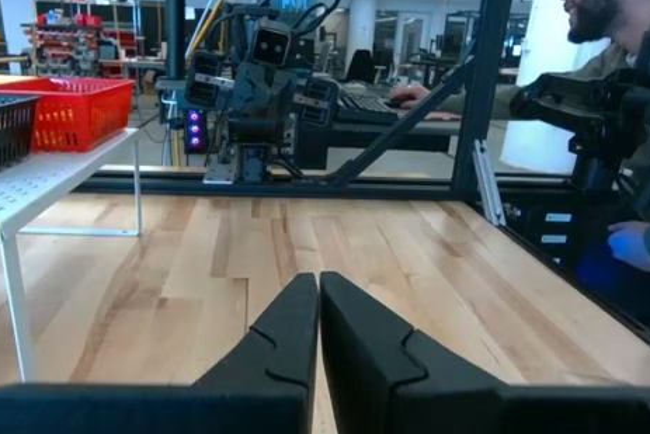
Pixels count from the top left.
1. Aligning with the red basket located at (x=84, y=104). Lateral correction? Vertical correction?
That's 0.183 meters to the left and 0.006 meters up.
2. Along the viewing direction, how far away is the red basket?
0.403 meters or so.
